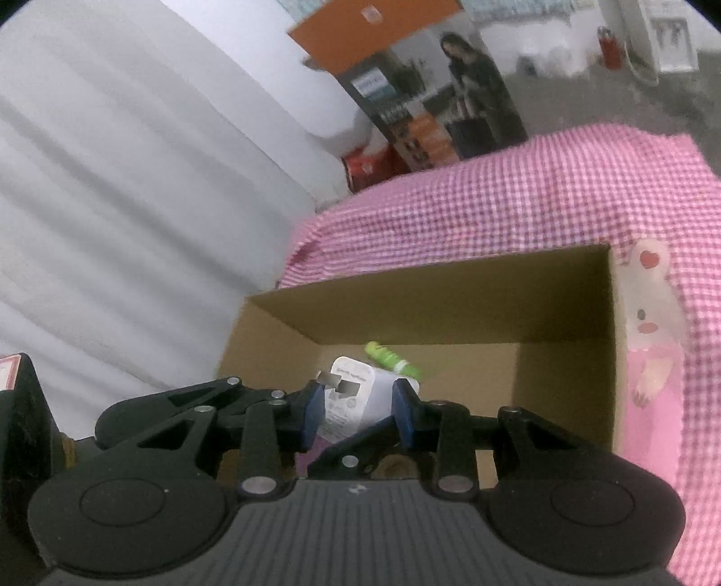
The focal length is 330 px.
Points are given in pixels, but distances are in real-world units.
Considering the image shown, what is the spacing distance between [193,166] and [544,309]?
1222 millimetres

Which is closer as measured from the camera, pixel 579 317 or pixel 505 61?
pixel 579 317

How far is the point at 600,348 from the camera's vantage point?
0.661 ft

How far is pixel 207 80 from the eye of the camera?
97.9 cm

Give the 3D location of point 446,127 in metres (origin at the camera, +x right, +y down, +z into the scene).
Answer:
(0.271, -0.556, 0.923)

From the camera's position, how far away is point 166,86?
90.1 cm

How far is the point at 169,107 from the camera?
3.061 feet

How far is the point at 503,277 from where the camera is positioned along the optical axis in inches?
7.21

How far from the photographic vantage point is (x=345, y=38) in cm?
69.4

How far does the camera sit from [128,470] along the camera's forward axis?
0.167 feet

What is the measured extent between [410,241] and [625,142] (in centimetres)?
28.5

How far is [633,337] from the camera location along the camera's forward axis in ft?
0.622

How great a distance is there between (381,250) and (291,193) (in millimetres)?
1106

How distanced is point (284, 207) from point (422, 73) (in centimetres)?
75.2

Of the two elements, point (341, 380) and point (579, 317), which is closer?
point (341, 380)

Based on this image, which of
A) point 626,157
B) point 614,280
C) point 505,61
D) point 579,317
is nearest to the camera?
point 614,280

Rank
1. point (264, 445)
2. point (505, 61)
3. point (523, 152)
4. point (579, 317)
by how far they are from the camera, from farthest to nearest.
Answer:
point (505, 61), point (523, 152), point (579, 317), point (264, 445)

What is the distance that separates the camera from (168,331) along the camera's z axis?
41.39 inches

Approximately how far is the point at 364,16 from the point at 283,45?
0.679 metres

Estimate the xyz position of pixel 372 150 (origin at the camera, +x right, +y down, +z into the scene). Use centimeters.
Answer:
(5.1, -61.1, 123.0)

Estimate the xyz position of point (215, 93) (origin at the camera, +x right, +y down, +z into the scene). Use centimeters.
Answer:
(-55.9, -82.4, 103.4)

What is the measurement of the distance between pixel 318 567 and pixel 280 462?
0.029m

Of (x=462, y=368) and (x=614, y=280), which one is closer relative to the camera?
(x=614, y=280)
